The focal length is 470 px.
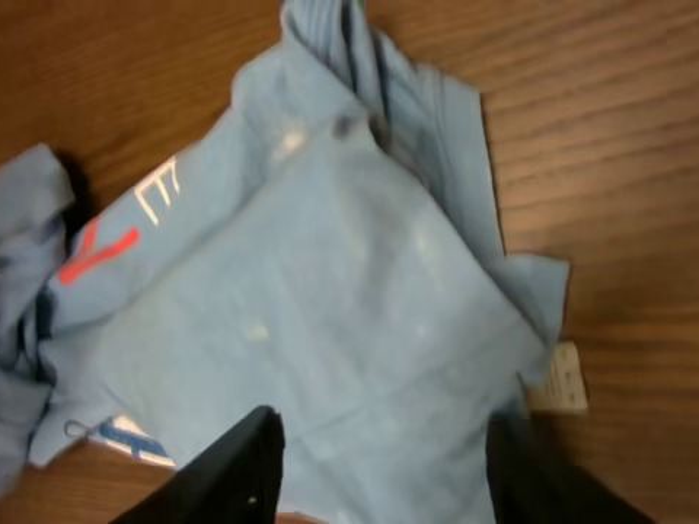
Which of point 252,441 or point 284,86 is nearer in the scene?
point 252,441

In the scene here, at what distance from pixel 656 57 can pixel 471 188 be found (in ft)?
0.270

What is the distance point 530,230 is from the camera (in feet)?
0.613

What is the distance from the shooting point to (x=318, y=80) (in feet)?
0.637

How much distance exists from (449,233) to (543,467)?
11.9cm

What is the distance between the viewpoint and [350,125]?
0.615ft

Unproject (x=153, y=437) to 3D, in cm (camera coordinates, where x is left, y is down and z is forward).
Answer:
(10.3, 9.3, 25.7)

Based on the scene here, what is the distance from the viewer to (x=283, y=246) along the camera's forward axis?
0.651 feet

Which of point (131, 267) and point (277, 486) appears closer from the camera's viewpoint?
point (277, 486)

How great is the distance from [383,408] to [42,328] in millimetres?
214

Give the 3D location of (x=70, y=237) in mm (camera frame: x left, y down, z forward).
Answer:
(165, -14, 292)

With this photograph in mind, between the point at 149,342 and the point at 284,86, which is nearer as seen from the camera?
the point at 284,86

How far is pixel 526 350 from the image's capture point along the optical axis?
0.181 meters

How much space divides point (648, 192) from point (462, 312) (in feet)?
0.272

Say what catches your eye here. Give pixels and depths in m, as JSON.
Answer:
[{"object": "small label", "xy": [559, 382], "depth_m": 0.186}, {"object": "light blue T-shirt", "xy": [357, 277], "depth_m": 0.189}]

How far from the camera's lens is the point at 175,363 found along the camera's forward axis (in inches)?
9.28

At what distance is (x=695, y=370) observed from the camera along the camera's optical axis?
16.5 cm

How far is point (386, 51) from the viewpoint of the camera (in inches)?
8.03
